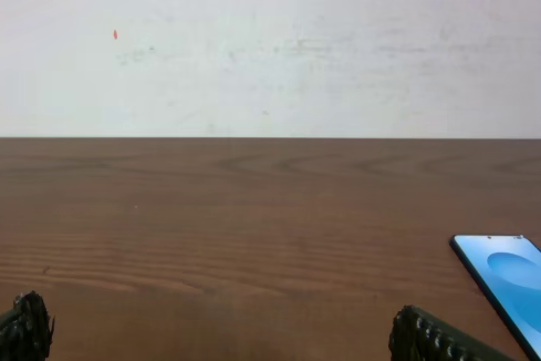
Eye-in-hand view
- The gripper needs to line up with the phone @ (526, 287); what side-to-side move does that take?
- 26.6 cm right
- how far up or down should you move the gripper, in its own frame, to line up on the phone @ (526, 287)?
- 13.2 cm down
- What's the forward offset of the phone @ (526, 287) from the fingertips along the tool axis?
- 17.4 cm
